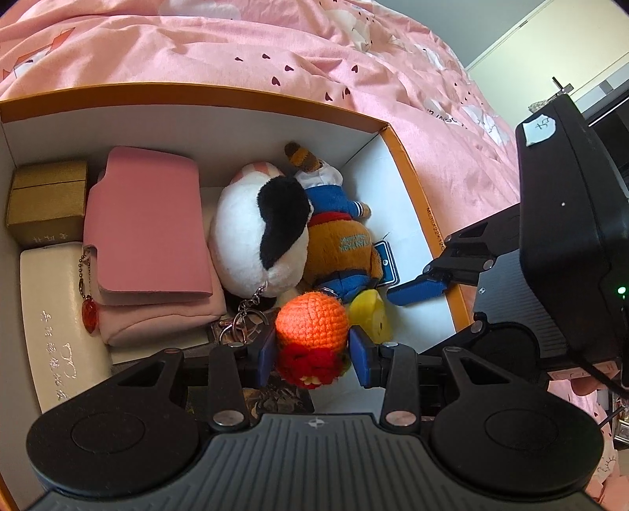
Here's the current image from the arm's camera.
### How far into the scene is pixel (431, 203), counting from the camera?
29.8 cm.

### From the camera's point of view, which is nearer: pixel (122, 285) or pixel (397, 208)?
Pixel (122, 285).

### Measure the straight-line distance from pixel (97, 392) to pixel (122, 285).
8.3 cm.

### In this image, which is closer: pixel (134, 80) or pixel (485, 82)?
Pixel (134, 80).

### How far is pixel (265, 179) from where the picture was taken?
19.5 cm.

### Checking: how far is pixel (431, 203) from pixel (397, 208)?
8.5 cm.

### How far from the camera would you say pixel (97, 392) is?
5.7 cm.

